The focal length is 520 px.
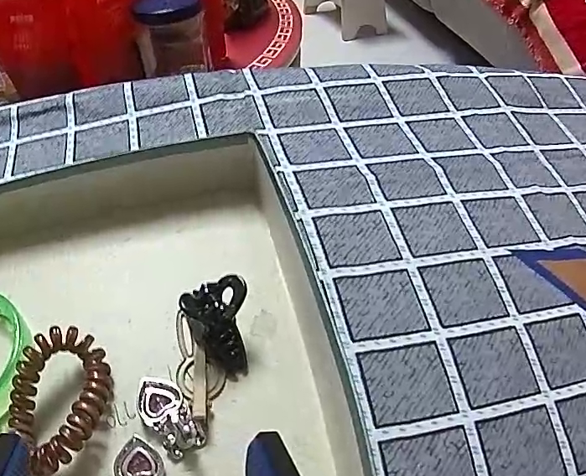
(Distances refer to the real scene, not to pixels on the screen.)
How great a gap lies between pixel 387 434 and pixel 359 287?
0.231 ft

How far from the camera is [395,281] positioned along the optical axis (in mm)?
239

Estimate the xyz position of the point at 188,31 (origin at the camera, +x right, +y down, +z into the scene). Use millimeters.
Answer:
(-118, -268, 618)

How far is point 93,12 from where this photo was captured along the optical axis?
568mm

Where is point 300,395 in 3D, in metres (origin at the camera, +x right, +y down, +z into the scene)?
(0.004, 0.061, 0.196)

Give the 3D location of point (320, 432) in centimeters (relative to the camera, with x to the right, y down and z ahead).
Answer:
(1.3, 7.2, 18.6)

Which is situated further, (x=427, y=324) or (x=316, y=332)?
(x=427, y=324)

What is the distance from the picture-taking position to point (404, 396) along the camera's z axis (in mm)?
200

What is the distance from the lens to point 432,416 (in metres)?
0.194

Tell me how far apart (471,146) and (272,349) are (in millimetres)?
193

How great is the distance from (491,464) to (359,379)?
6.6 cm

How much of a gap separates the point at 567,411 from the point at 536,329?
0.041 metres

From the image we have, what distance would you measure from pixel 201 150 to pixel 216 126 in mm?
76

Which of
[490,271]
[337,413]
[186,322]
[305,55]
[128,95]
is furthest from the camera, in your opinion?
[305,55]

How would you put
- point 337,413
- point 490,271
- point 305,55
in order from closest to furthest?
point 337,413 → point 490,271 → point 305,55

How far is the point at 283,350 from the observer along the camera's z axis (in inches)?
8.26

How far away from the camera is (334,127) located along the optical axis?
0.323 meters

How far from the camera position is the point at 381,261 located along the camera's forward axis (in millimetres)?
247

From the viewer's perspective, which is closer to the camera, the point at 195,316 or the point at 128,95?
the point at 195,316

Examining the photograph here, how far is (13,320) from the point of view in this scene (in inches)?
7.96

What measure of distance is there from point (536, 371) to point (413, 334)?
0.061 m

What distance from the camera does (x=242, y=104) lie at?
1.099 feet

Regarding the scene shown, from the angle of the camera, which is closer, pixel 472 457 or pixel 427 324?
pixel 472 457
